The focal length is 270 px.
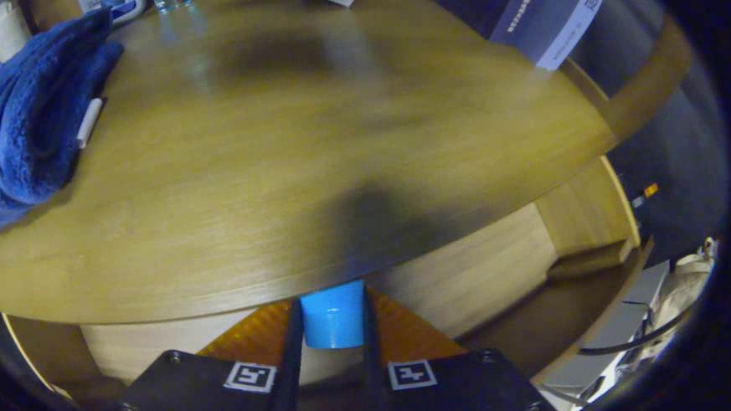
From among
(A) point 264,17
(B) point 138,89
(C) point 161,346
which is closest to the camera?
(B) point 138,89

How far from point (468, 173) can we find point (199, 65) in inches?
6.05

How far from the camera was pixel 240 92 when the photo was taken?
0.11 metres

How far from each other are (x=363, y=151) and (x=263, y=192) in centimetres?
4.3

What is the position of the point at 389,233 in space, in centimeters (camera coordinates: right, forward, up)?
(0.9, 9.6, -1.1)

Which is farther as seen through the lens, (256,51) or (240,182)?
(256,51)

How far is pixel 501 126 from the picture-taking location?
12.8 cm

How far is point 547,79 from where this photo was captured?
0.16 metres

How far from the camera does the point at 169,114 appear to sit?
0.10 meters

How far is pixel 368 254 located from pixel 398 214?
2.0 centimetres

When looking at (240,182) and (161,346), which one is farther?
(161,346)

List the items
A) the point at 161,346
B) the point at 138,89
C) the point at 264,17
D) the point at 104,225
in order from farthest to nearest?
the point at 161,346 → the point at 264,17 → the point at 138,89 → the point at 104,225

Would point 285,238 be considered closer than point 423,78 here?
Yes

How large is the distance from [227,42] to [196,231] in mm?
134

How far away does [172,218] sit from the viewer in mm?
83

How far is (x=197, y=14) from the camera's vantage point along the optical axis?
0.446 feet

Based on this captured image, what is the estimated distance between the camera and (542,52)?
0.490ft

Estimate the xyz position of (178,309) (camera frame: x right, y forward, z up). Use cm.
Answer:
(-6.2, 7.2, -4.3)

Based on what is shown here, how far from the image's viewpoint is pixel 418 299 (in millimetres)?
214

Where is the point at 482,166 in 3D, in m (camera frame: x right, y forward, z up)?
(0.053, 0.115, 0.019)

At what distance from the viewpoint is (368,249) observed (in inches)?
3.65

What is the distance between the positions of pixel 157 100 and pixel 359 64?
110 millimetres

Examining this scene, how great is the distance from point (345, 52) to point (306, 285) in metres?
0.14
